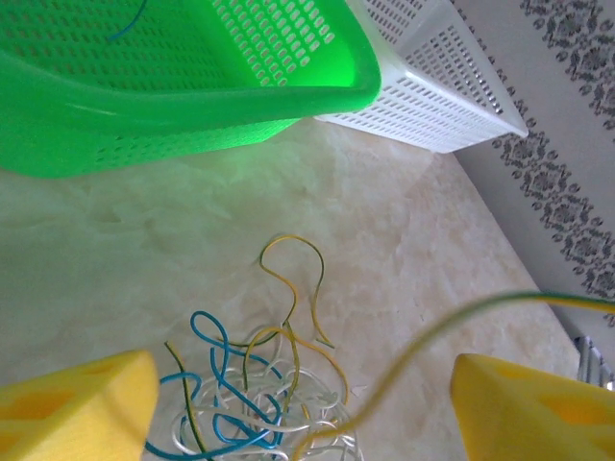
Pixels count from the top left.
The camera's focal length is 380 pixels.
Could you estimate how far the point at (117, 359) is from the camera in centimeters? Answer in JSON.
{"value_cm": 8.5}
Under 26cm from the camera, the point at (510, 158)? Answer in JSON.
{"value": false}
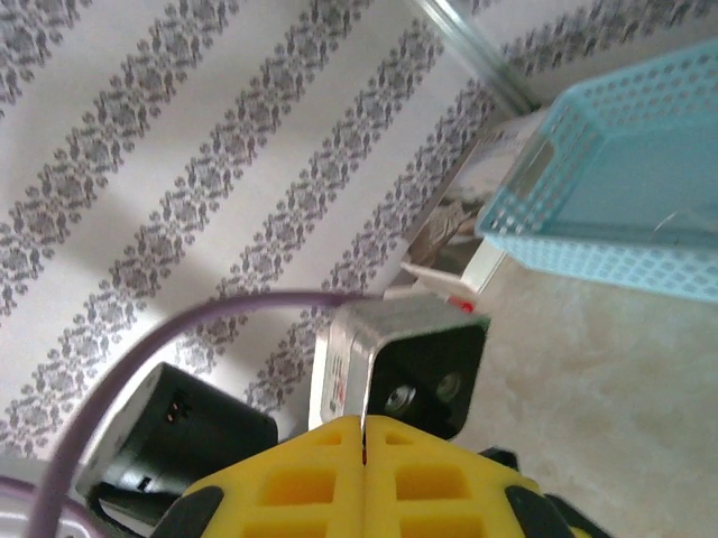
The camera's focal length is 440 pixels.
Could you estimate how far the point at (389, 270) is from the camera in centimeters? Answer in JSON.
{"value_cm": 75.4}
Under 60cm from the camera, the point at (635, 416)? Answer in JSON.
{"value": true}
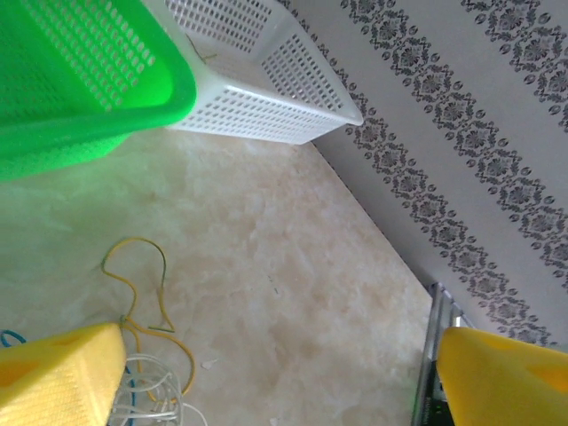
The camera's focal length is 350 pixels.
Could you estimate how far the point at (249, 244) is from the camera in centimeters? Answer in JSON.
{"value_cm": 37.2}
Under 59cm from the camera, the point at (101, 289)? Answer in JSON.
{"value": true}
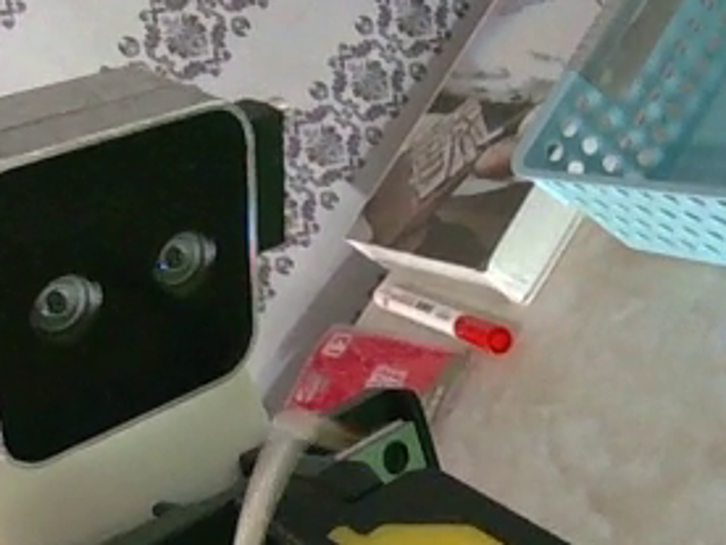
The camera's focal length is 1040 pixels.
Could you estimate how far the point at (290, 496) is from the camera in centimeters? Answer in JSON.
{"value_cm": 14.6}
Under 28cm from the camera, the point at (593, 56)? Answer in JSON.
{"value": false}
